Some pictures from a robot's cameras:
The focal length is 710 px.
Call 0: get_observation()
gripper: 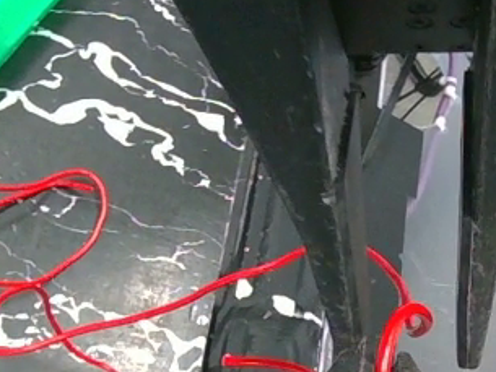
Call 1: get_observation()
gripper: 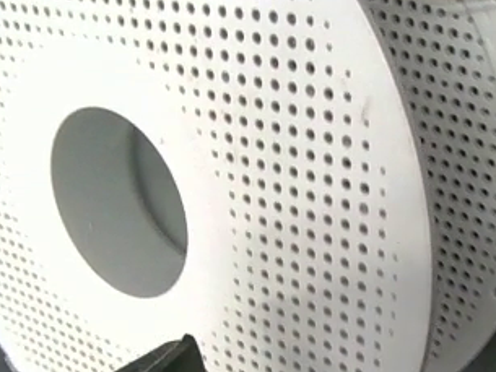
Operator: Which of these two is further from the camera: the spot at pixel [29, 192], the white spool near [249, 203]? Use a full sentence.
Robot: Of the spot at pixel [29, 192] and the white spool near [249, 203], the more remote from the camera is the spot at pixel [29, 192].
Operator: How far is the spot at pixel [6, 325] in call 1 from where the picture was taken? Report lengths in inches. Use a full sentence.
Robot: The spot at pixel [6, 325] in call 1 appears at a camera distance of 10.4 inches.
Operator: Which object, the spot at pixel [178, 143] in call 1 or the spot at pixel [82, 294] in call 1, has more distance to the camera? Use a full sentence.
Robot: Depth comparison of the spot at pixel [178, 143] in call 1 and the spot at pixel [82, 294] in call 1: the farther is the spot at pixel [82, 294] in call 1.
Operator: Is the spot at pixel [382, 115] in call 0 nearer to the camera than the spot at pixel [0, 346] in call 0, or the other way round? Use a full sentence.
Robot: Depth-wise, of the spot at pixel [0, 346] in call 0 and the spot at pixel [382, 115] in call 0, the nearer is the spot at pixel [0, 346] in call 0.
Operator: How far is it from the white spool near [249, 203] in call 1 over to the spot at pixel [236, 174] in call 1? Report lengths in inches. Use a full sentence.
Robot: Measured point to point, the white spool near [249, 203] in call 1 and the spot at pixel [236, 174] in call 1 are 0.3 inches apart.
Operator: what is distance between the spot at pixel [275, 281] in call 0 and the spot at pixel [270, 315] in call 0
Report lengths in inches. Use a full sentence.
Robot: The spot at pixel [275, 281] in call 0 and the spot at pixel [270, 315] in call 0 sit about 0.9 inches from each other.
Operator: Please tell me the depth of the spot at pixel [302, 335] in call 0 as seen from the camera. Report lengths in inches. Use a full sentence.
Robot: Looking through the camera, the spot at pixel [302, 335] in call 0 is about 17.6 inches away.
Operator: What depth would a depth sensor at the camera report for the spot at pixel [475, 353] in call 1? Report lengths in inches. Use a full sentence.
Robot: The spot at pixel [475, 353] in call 1 lies at roughly 8.5 inches from the camera.
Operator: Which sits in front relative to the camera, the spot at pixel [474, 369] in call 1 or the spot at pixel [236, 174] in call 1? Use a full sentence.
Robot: Out of the spot at pixel [474, 369] in call 1 and the spot at pixel [236, 174] in call 1, closest to the camera is the spot at pixel [236, 174] in call 1.
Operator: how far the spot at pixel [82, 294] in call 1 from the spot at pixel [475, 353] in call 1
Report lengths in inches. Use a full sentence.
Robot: In the real scene, the spot at pixel [82, 294] in call 1 and the spot at pixel [475, 353] in call 1 are separated by 4.9 inches, point to point.
